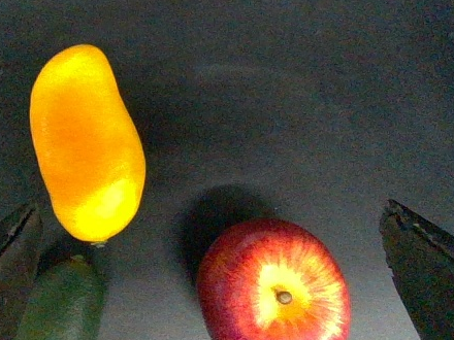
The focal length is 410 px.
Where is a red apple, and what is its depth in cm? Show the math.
Position in the image: (270, 285)
Opposite edges: (197, 289), (347, 289)
Apparent size = 347 - 197 = 150 px
True size ≈ 7.4 cm
Depth = focal length · true size / apparent size = 410 · 7.4 / 150 = 20.2 cm
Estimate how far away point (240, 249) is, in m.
0.208
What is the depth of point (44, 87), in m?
0.249
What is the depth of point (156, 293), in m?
0.259
